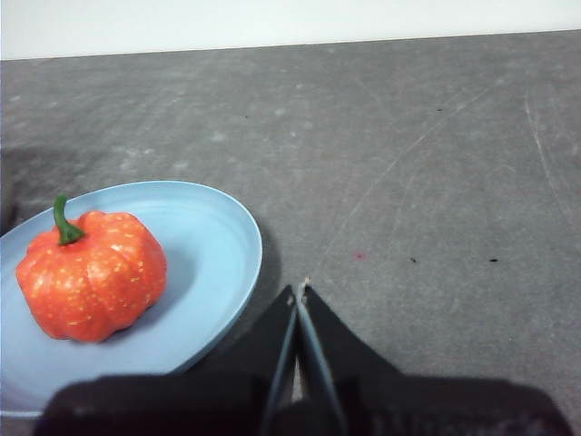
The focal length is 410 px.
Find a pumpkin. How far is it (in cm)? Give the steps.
Position in the image: (93, 272)
Endpoints: (33, 240), (146, 308)
Apparent span = sqrt((146 - 33)**2 + (308 - 240)**2) = 132 px
Physical span ~ 7.8 cm
Distance = focal length * physical span / apparent span = 410 * 7.8 / 132 = 24.2 cm
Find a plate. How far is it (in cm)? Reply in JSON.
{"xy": [214, 245], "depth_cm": 31.0}
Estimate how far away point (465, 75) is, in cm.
54.4
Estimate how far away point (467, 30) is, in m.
0.685
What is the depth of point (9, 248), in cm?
30.1
